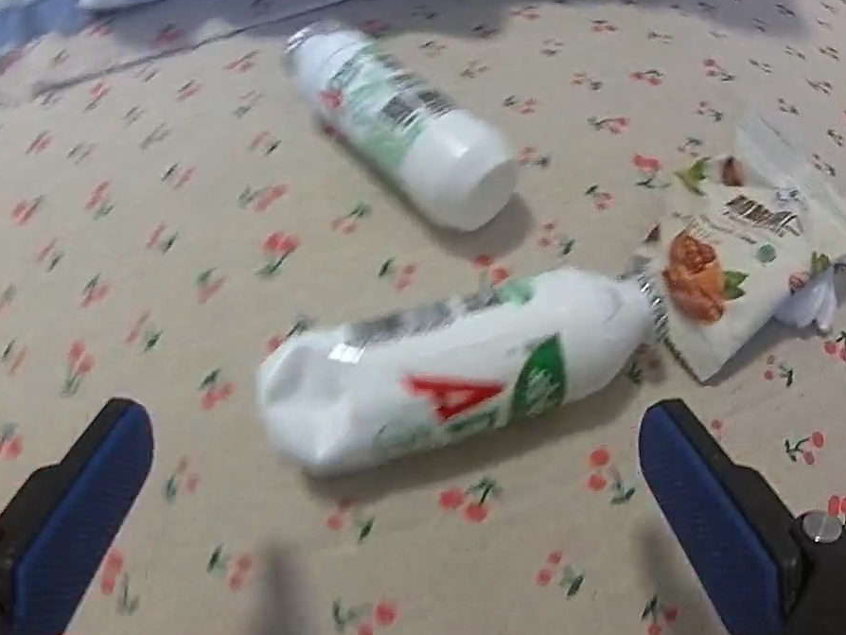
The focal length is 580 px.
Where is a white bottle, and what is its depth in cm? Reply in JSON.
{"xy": [452, 166], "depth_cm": 18.7}
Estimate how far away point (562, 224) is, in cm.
21.0
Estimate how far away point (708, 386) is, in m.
0.17
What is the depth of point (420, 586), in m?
0.14
